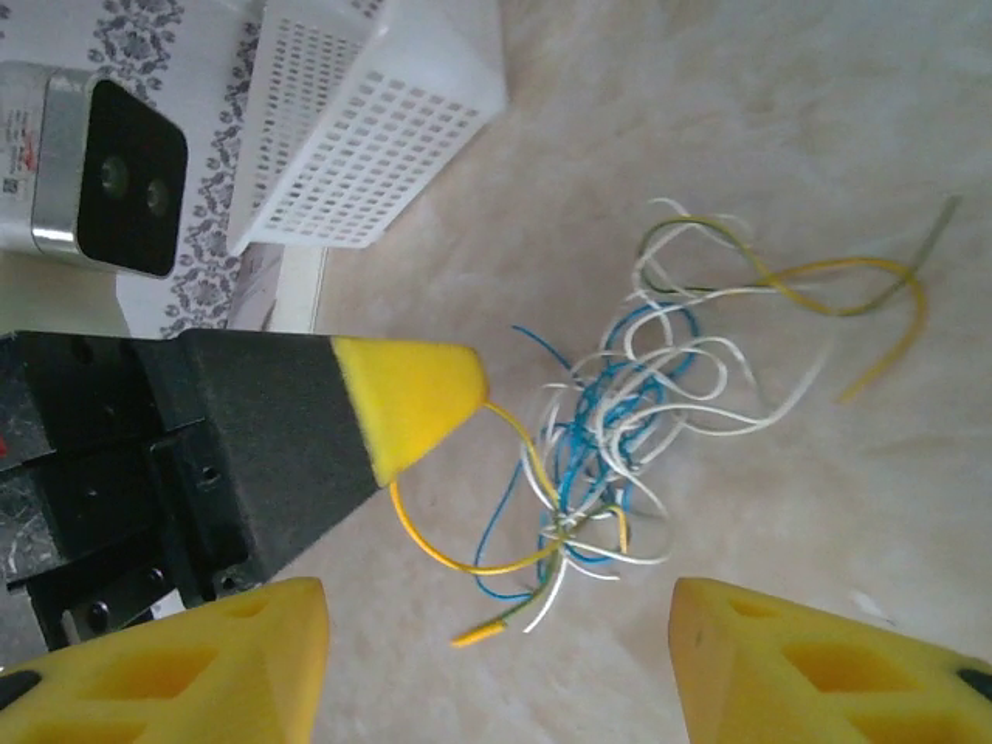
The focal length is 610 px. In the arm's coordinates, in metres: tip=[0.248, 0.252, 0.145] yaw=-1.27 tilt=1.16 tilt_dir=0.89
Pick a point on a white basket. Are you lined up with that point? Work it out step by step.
White basket: at (369, 92)
Where the gripper would land if lowered straight down: (873, 622)
Gap right in the image ≈ -0.156 m
Gap up in the image ≈ 0.274 m
Image right, in the arm's axes = (cos(yaw), sin(yaw)) = (cos(-1.27), sin(-1.27)) = (0.296, -0.955)
Image up, in the arm's axes = (-sin(yaw), cos(yaw)) = (0.955, 0.296)
Move = gap right × image right + gap up × image up = -0.156 × (0.296, -0.955) + 0.274 × (0.955, 0.296) = (0.215, 0.230) m
New position = tip + move = (0.248, 0.252) + (0.215, 0.230) = (0.463, 0.482) m
Length of the move = √(0.215² + 0.230²) = 0.315 m
Lined up (within 0.02 m)? 0.315 ≥ 0.02, so no
